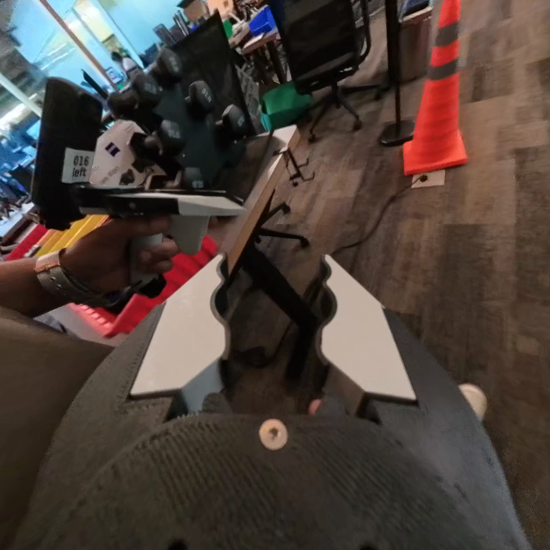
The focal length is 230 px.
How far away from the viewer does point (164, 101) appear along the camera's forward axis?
530 mm

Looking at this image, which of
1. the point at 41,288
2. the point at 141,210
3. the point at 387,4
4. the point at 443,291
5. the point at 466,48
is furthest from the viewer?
the point at 466,48

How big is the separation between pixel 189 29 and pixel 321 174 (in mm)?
2752

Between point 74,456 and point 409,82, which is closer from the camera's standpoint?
point 74,456

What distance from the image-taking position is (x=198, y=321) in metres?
0.083

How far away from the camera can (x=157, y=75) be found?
0.509 m

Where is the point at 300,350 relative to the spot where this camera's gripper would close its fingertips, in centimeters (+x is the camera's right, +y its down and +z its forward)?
(12.4, 37.7, 95.3)

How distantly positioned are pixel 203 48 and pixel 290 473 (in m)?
1.308

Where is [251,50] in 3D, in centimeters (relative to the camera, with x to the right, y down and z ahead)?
(-20.7, -194.7, 200.2)

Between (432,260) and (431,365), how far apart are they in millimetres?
1231

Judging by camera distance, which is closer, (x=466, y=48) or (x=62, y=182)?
(x=62, y=182)

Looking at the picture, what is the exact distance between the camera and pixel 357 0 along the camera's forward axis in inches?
60.87

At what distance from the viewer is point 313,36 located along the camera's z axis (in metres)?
1.529

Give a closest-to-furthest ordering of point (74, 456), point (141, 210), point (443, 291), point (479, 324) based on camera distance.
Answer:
point (74, 456) < point (141, 210) < point (479, 324) < point (443, 291)

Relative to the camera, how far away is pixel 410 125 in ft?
5.136

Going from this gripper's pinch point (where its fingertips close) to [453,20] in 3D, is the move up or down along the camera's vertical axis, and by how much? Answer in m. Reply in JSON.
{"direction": "up", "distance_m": 1.003}

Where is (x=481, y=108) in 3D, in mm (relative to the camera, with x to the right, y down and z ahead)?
(1272, -1020, 1418)

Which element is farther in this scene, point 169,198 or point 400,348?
point 169,198

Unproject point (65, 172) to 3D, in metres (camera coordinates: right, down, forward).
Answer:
(-0.186, -0.091, 0.205)

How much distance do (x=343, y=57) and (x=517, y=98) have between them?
3.540 ft

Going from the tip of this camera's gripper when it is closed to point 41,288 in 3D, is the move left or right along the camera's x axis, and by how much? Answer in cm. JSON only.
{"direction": "left", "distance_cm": 24.0}

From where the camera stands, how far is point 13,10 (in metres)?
4.388

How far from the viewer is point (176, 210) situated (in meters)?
0.212

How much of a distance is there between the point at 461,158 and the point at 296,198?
990 millimetres

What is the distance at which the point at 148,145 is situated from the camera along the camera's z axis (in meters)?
0.560

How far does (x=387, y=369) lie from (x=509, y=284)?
1.219 m

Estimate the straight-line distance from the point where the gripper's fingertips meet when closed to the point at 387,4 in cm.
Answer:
216.2
